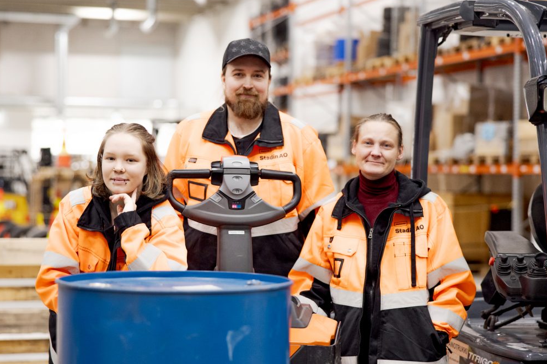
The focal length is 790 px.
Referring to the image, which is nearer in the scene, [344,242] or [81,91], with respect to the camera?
[344,242]

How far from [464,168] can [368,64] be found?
2.93 meters

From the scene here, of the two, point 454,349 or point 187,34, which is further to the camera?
point 187,34

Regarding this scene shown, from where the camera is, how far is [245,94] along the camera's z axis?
11.6 ft

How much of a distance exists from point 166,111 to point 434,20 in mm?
25422

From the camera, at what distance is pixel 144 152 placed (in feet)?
9.55

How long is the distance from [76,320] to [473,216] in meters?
8.54

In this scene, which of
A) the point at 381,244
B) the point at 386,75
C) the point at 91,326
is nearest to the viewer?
the point at 91,326

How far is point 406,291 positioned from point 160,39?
88.1ft

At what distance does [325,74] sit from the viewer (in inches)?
534

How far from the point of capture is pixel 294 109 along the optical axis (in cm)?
1657

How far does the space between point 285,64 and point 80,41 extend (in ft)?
45.7

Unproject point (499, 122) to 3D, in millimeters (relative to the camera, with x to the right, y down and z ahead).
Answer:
(2741, -723, 9665)

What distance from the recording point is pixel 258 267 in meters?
3.59

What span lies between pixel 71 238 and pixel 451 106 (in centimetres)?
802

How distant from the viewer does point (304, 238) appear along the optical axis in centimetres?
376

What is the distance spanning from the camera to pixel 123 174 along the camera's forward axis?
2849mm

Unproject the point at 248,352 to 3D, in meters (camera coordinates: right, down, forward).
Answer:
(-0.06, 0.40, 1.87)

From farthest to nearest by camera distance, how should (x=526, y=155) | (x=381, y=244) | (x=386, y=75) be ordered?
1. (x=386, y=75)
2. (x=526, y=155)
3. (x=381, y=244)

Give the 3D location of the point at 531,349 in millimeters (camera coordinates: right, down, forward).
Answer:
(1052, 684, 3244)

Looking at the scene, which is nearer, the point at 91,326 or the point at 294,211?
the point at 91,326

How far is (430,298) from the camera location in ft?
10.3

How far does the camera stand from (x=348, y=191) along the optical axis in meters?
3.12
